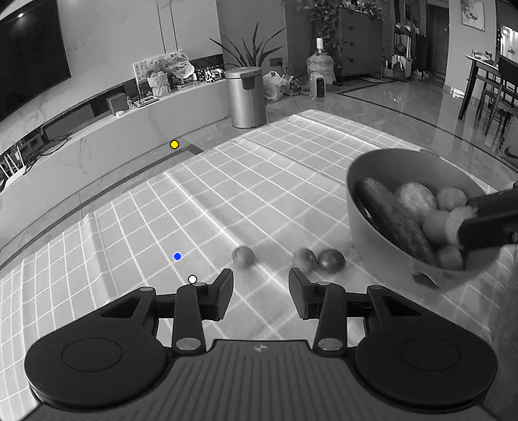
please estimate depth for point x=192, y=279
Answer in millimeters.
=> 255
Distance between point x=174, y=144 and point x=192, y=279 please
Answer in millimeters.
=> 1427
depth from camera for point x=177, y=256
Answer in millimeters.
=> 281
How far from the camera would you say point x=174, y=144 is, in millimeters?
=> 1478
